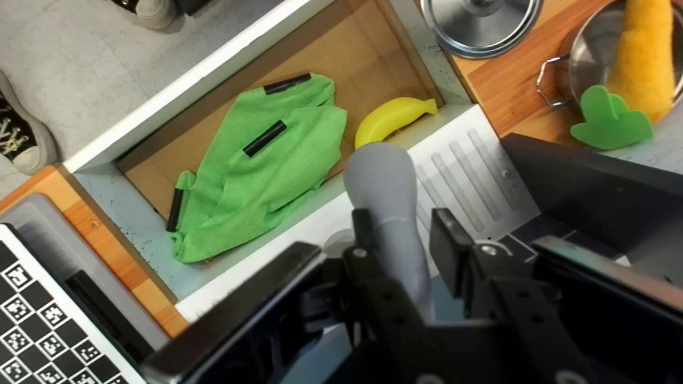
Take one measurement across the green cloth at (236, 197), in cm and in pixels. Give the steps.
Actual size ≈ 25.3 cm
Edge pixels: (187, 263), (327, 77)
Apparent size = √((327 − 187)² + (263 − 77)²) = 233 px
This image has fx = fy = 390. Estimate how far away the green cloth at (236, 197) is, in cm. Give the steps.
Depth = focal length × actual size / apparent size = 390 × 25.3 / 233 = 42.3 cm
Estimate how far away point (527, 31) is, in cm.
31.7
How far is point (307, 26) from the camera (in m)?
0.399
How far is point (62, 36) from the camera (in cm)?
84.7
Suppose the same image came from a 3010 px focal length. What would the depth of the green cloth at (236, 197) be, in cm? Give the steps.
Depth = focal length × actual size / apparent size = 3010 × 25.3 / 233 = 326.8 cm
